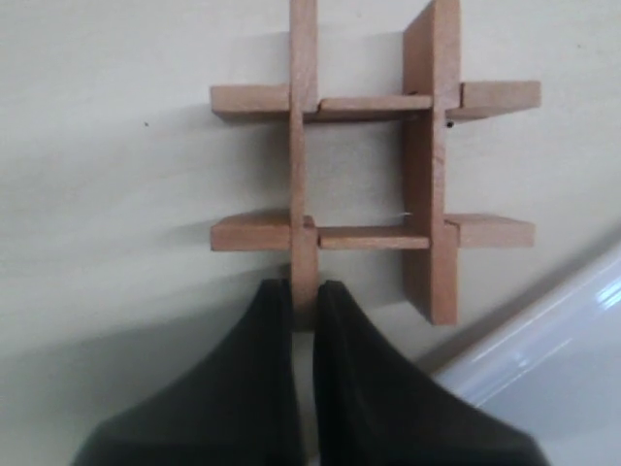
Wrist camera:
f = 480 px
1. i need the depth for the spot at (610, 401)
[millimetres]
Roughly 137 mm.
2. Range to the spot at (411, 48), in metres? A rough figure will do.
I'd say 0.12 m.
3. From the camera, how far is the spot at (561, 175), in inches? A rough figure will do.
It's 5 in away.
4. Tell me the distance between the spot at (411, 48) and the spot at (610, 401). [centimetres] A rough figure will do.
Around 11 cm.
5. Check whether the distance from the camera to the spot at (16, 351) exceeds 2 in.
yes
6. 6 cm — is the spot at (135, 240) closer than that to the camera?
no
